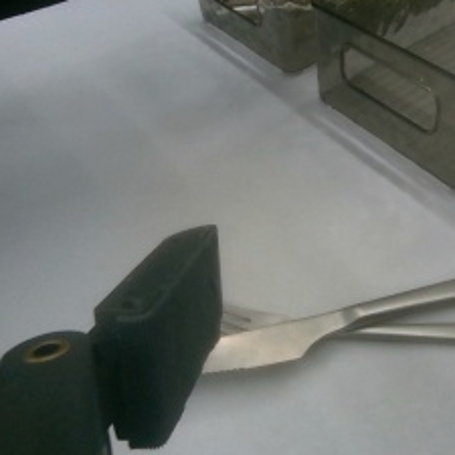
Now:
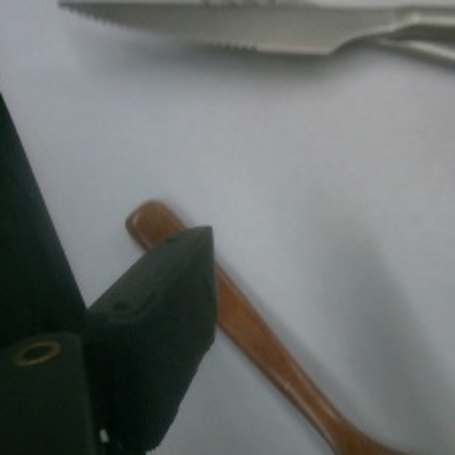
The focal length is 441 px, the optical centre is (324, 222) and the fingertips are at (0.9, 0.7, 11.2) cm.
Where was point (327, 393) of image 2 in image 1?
out of view
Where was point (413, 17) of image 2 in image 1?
[358, 312]
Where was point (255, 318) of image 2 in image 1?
out of view
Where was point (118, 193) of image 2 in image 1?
out of view
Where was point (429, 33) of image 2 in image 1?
[373, 320]
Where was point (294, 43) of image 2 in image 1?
[273, 357]
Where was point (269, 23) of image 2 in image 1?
[251, 343]
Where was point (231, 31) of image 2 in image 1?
[222, 357]
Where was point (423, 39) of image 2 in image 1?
[370, 325]
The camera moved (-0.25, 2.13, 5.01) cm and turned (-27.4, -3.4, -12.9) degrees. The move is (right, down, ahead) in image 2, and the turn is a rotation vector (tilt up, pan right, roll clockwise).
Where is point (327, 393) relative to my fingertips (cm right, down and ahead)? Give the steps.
Match in image 1: out of view, so can't triangulate
Depth ~ 14.9 cm
Right of the camera = (x - centre x) * depth / focal length = (327 - 324) * 14.9 / 441 = 0.1 cm
Down from the camera = (y - centre y) * depth / focal length = (393 - 222) * 14.9 / 441 = 5.8 cm
Offset = (right, down, depth) - fingertips = (0.1, 5.8, 14.9) - (0.9, 0.7, 11.2) = (-0.8, 5.1, 3.7) cm
Is that point where the fingertips would close? no
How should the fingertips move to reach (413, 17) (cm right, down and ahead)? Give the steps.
Match in image 1: (358, 312)
Lens distortion: small
Corrected for the turn = (358, 312) rotated by (27.4, 3.4, 12.9) degrees = (388, 107)
Disparity in y = 107 - 17 = 90 px
Pixels from centre = 107 - 222 = -115 px
Depth = (focal length * move down - pixels from centre * move ahead) / disparity = (441 * 2.13 - (-115) * 5.01) / 90 = (939.33 - (-576.15)) / 90 = 1515.48 / 90 = 16.8 cm
Right of the camera = (x - centre x) * depth / focal length = (413 - 324) * 16.8 / 441 = 3.4 cm
Down from the camera = (y - centre y) * depth / focal length = (17 - 222) * 16.8 / 441 = -7.8 cm
Offset = (right, down, depth) - fingertips = (3.4, -7.8, 16.8) - (0.9, 0.7, 11.2) = (2.5, -8.5, 5.6) cm
Is that point where the fingertips would close? no
